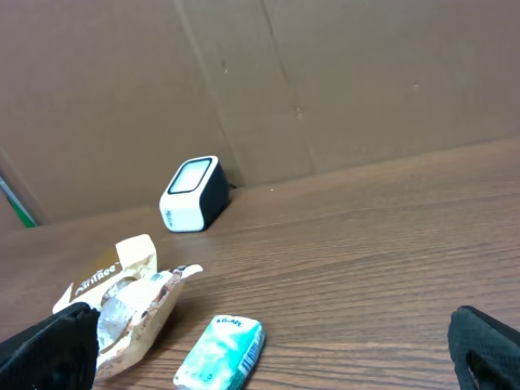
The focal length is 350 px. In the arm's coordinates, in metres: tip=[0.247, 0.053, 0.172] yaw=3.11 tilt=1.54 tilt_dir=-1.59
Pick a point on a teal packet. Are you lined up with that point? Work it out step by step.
Teal packet: pixel (218, 363)
Going straight down, the gripper lands: below the image
Error right in the image ≈ -0.108 m
Error up in the image ≈ 0.130 m
Image right, in the arm's axes = (cos(yaw), sin(yaw)) = (cos(3.11), sin(3.11)) = (-1.000, 0.032)
Image up, in the arm's axes = (-sin(yaw), cos(yaw)) = (-0.032, -1.000)
Move = error right × image right + error up × image up = -0.108 × (-1.000, 0.032) + 0.130 × (-0.032, -1.000) = (0.104, -0.133) m
Target = tip + move = (0.247, 0.053) + (0.104, -0.133) = (0.351, -0.080) m
Length of the move = √(0.104² + (-0.133)²) = 0.169 m
Lined up (within 0.02 m)? 0.169 ≥ 0.02, so no
